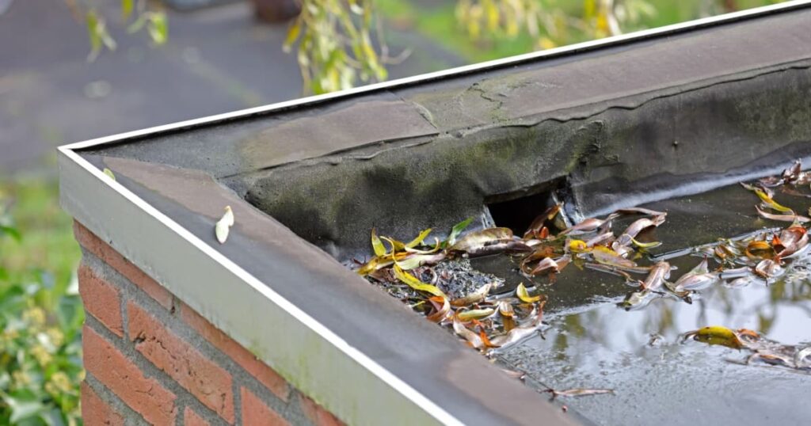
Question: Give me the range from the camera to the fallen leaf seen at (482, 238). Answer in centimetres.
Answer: 238

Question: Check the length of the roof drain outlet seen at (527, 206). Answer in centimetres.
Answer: 13

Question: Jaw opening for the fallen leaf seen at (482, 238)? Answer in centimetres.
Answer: 2

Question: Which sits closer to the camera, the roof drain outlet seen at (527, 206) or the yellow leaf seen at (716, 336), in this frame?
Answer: yellow leaf

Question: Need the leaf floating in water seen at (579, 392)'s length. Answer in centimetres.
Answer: 8

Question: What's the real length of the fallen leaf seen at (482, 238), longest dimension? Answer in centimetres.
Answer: 9

